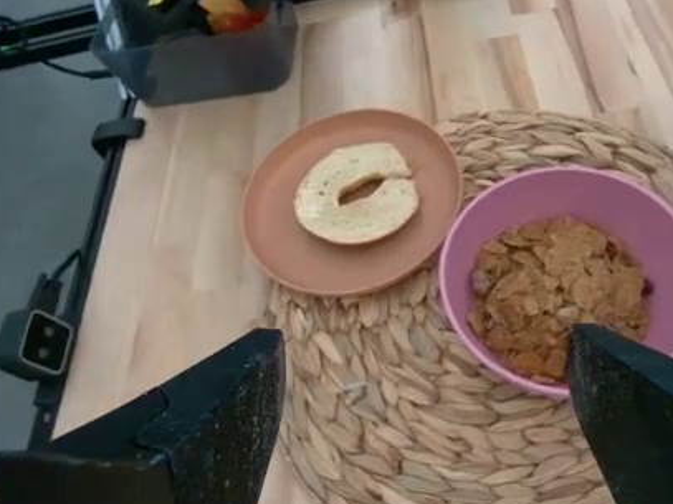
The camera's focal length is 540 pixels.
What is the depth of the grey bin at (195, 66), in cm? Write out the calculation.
True size ≈ 20.1 cm
Edge pixels: (98, 59), (293, 49)
Size in pixels = √((293 - 98)² + (59 - 49)²) = 195 px
Distance = focal length · true size / size in pixels = 540 · 20.1 / 195 = 55.7 cm
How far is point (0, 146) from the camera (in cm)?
201.2
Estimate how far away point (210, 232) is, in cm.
49.5
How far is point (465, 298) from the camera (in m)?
0.37
